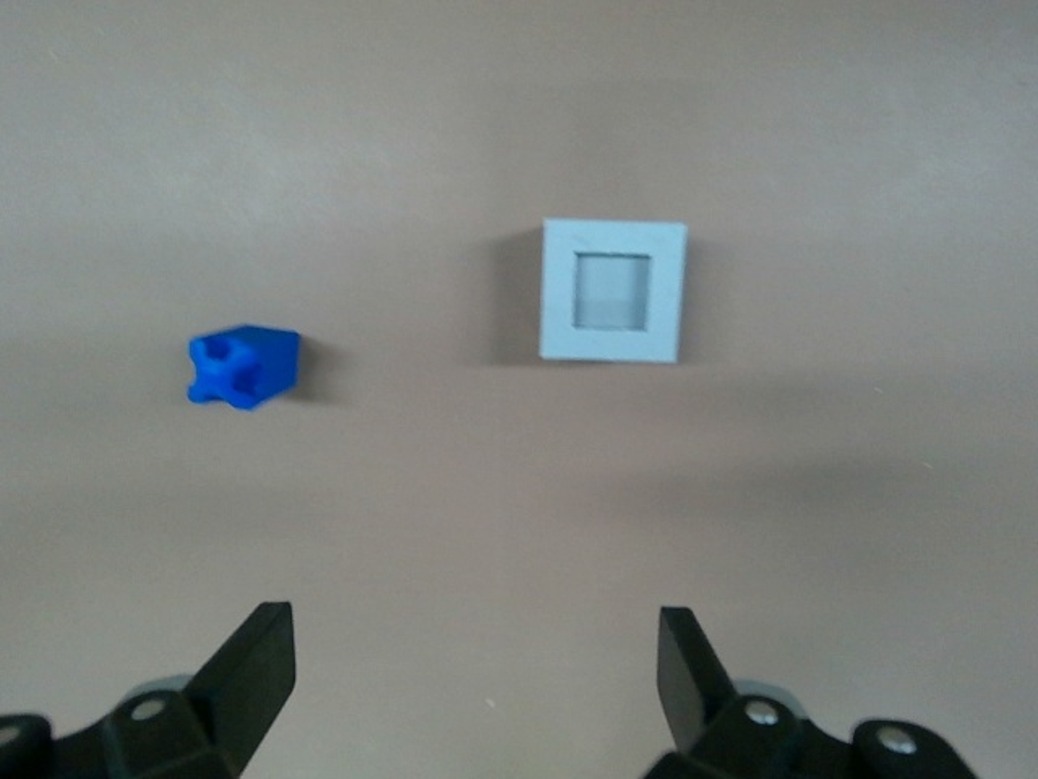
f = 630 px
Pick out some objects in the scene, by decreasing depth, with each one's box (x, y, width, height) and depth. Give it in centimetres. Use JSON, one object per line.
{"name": "blue plastic block", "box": [187, 325, 113, 86], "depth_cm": 41.7}
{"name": "blue plastic block", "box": [540, 219, 148, 145], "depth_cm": 41.7}

